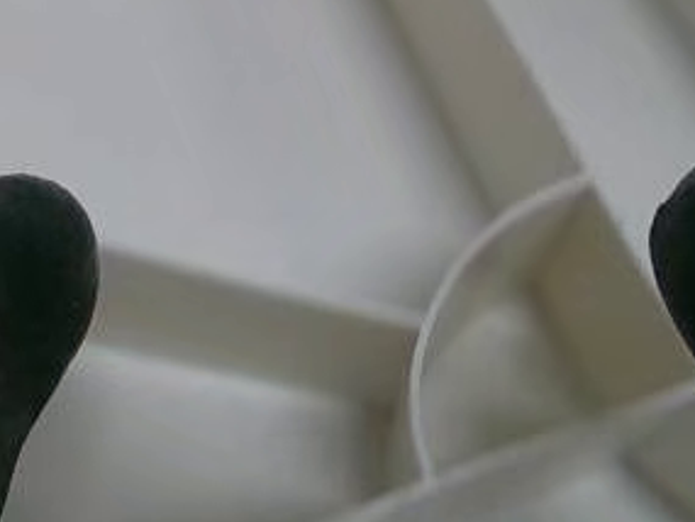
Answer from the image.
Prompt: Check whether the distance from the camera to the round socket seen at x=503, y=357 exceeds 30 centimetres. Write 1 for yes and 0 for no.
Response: 0

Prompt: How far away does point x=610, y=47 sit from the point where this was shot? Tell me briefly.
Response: Depth: 18.5 centimetres.

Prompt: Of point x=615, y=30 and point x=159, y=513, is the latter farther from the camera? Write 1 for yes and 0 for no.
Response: 0

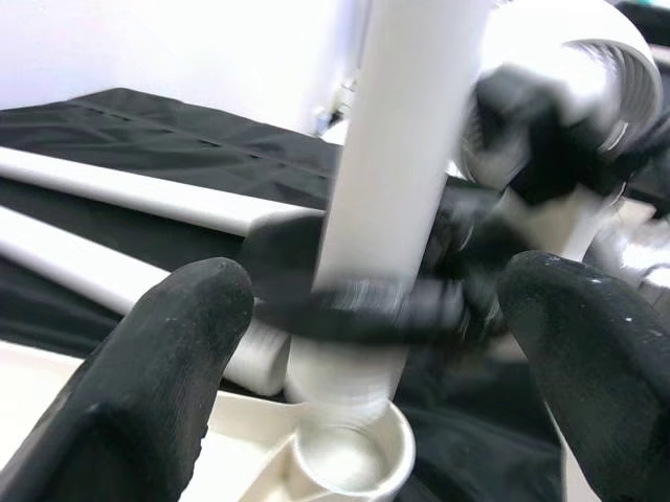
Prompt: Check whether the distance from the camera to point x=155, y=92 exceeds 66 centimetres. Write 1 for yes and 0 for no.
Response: 1

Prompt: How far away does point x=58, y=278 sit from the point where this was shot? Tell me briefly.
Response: Depth: 27.3 centimetres.

